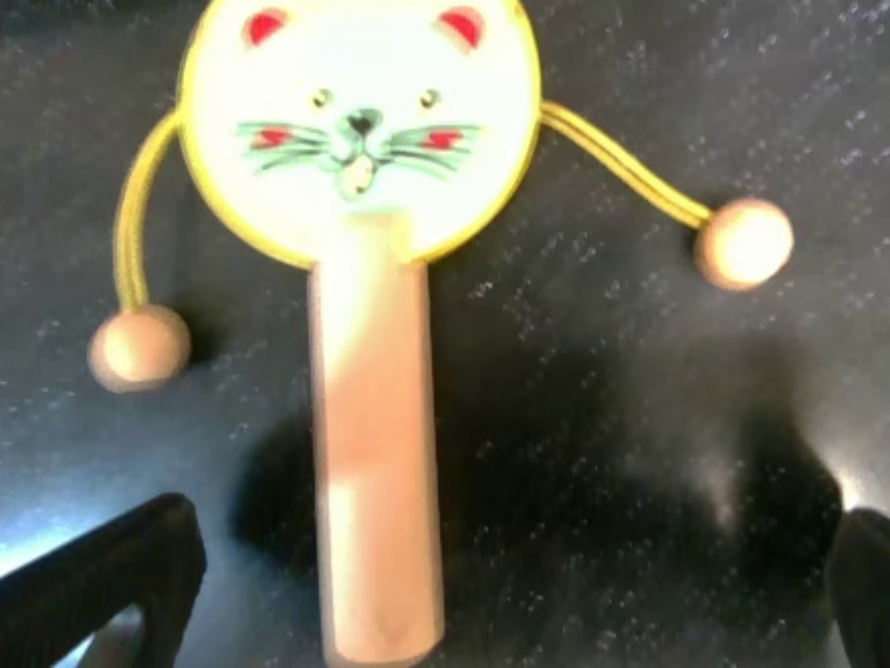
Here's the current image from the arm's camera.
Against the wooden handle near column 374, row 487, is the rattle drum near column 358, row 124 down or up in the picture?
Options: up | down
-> up
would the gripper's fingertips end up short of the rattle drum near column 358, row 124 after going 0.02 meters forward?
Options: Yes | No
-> No
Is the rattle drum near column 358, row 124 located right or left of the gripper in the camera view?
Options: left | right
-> left
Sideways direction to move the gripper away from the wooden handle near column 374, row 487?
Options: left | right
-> right
